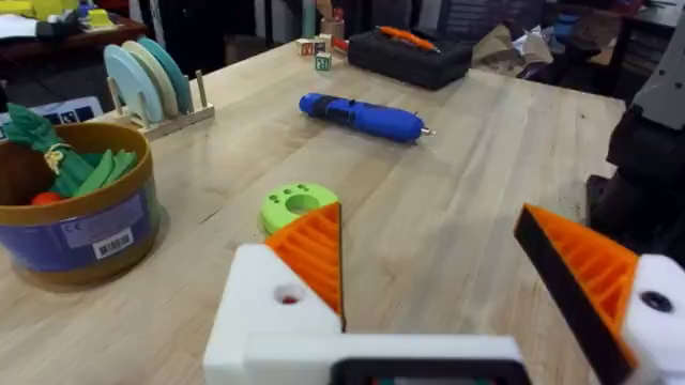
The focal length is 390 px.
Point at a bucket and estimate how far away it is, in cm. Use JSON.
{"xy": [75, 208], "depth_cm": 29.2}
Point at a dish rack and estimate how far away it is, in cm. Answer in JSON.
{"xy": [150, 80], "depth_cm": 52.0}
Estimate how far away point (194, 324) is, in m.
0.323
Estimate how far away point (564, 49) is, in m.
1.598
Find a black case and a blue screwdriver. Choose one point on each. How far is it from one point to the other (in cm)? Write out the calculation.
Black case: at (407, 54), depth ≈ 78.3 cm
Blue screwdriver: at (359, 114), depth ≈ 59.8 cm
Gap across the image ≈ 19.3 cm
Depth gap = 78.3 - 59.8 = 18.5 cm
Distance = √(gap across the image² + depth gap²) = √(19.3² + 18.5²) = 26.7 cm
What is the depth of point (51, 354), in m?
0.295
